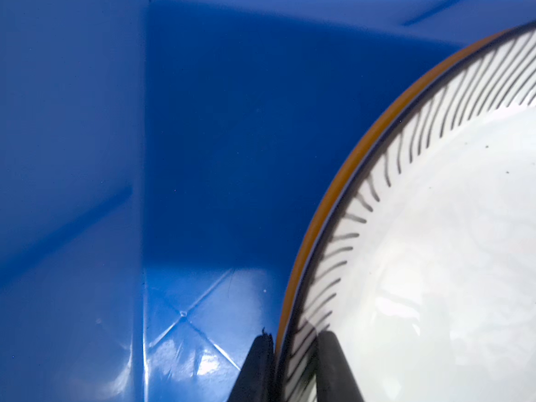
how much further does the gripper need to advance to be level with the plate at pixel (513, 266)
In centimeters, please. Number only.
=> 3.8
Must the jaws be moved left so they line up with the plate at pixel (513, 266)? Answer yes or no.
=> No
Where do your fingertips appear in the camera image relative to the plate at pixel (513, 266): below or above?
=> Below
